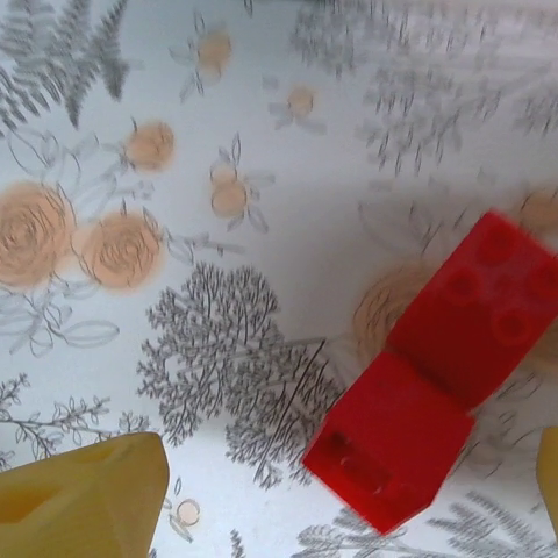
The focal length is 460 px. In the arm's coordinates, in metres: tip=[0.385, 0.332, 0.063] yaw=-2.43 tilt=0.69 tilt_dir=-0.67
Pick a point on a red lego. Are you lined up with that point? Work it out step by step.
Red lego: at (388, 442)
Where the gripper would land if it went straight down: (365, 440)
Offset right in the picture ≈ 0.006 m
Offset up in the picture ≈ -0.001 m
Picture right, in the arm's axes = (cos(yaw), sin(yaw)) = (cos(-2.43), sin(-2.43)) = (-0.757, -0.653)
Picture up, in the arm's axes = (-sin(yaw), cos(yaw)) = (0.653, -0.757)
Move = offset right * picture right + offset up * picture up = 0.006 * (-0.757, -0.653) + (-0.001) * (0.653, -0.757) = (-0.005, -0.003) m
New position = tip + move = (0.385, 0.332) + (-0.005, -0.003) = (0.380, 0.329) m
Distance to move = sqrt((-0.005)^2 + (-0.003)^2) = 0.006 m
Lined up (within 0.02 m)? 0.006 < 0.02, so yes
